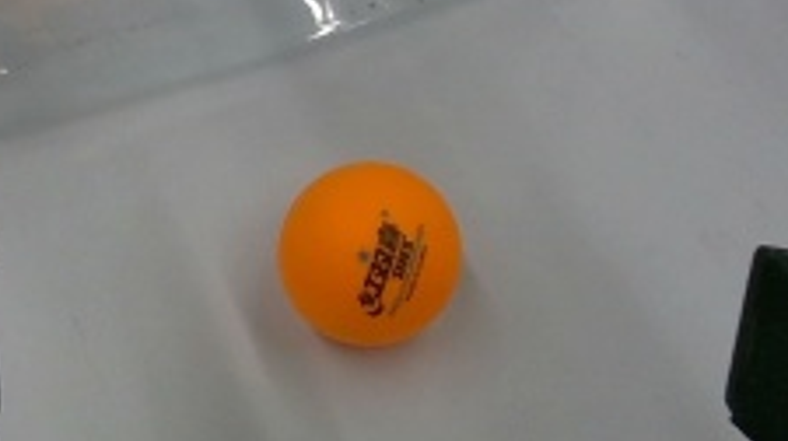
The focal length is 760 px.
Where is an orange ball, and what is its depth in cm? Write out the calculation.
Location: (372, 236)
Edge pixels: (289, 214), (449, 294)
Apparent span = √((449 - 289)² + (294 - 214)²) = 179 px
Real span ≈ 3.7 cm
Depth = focal length · real span / apparent span = 760 · 3.7 / 179 = 15.7 cm
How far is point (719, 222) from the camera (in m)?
0.199
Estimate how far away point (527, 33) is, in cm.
22.7
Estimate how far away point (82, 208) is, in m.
0.189
